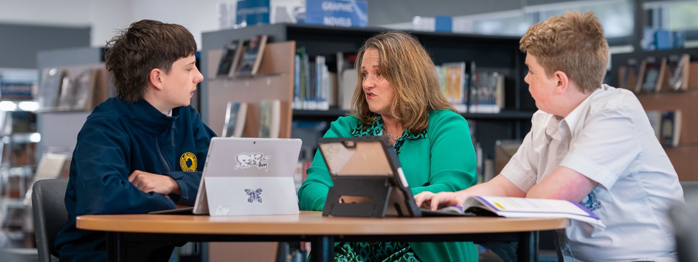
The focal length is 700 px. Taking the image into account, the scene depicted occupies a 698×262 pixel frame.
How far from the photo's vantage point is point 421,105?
86.4 inches

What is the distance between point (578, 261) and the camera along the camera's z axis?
168 centimetres

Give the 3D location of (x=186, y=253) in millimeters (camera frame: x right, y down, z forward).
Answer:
(-1131, 852, 4879)

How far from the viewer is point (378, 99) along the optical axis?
222cm

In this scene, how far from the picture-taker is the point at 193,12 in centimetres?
842

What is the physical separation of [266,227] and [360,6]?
3535mm

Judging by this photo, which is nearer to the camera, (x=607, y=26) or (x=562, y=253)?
(x=562, y=253)

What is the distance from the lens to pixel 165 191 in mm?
1854

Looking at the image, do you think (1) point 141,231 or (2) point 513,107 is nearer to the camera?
(1) point 141,231

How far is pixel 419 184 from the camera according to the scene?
2115mm

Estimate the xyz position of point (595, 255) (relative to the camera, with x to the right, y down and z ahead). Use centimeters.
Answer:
(57, 29, 162)

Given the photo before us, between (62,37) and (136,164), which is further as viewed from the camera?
(62,37)

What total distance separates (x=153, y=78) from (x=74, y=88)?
3.92 meters

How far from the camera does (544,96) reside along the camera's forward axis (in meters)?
1.74

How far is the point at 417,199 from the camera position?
1648 millimetres

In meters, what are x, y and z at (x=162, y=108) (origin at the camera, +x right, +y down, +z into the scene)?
(-0.55, -0.07, 2.06)

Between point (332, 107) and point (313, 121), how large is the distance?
0.23 meters

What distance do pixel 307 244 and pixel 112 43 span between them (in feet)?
7.71

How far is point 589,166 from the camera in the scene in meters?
1.56

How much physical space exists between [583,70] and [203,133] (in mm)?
1171

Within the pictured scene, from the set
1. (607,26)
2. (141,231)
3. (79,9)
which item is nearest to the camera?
(141,231)

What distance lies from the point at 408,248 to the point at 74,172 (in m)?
0.93

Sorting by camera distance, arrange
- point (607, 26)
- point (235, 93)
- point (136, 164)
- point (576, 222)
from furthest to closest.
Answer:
point (607, 26), point (235, 93), point (136, 164), point (576, 222)
